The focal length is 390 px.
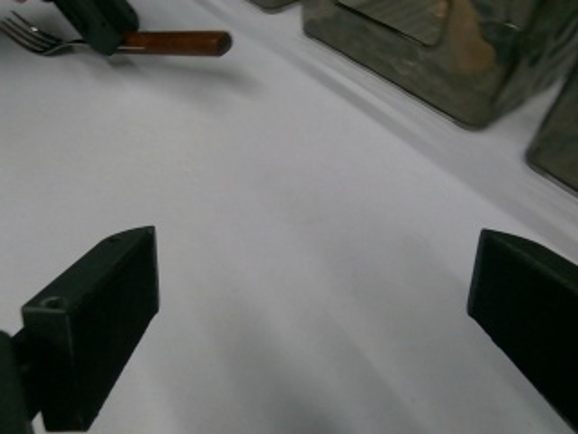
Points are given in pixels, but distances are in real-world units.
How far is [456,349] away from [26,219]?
7.72 inches

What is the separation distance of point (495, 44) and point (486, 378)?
0.137 meters

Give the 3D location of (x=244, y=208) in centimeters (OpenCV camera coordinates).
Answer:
(-2.1, -0.4, 18.1)

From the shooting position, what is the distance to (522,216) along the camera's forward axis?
6.73 inches

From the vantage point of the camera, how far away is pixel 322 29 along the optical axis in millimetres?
257

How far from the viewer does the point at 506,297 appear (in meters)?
0.087

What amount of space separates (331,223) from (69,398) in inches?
5.01

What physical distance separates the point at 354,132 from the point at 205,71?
0.113 metres

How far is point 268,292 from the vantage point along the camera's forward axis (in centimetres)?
15.5

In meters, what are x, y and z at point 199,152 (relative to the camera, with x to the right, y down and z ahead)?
(-0.048, -0.034, 0.207)

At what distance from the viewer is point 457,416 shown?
0.409 ft

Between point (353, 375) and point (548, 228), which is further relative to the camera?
point (548, 228)

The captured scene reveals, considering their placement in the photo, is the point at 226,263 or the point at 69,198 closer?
the point at 226,263

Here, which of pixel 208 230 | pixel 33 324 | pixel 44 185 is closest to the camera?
pixel 33 324

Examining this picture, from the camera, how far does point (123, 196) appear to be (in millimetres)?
191

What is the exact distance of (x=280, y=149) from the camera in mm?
205

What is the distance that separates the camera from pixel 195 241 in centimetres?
17.2
